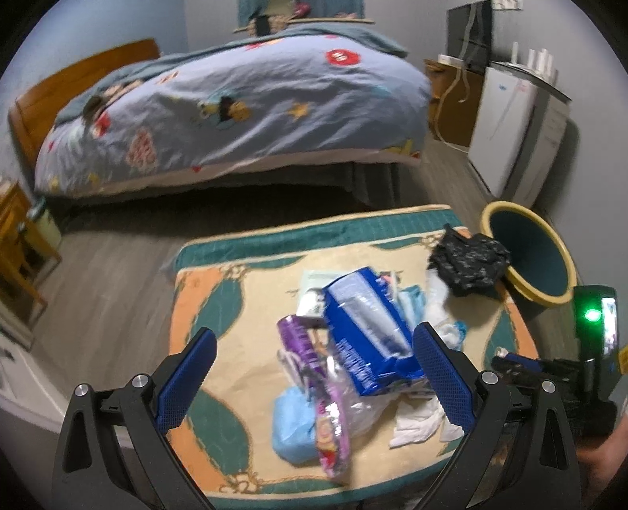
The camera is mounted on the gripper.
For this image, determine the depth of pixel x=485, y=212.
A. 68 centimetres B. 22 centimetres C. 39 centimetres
C. 39 centimetres
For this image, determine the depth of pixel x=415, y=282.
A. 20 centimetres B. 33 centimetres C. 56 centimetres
B. 33 centimetres
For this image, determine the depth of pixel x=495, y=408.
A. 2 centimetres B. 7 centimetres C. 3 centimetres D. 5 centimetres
D. 5 centimetres
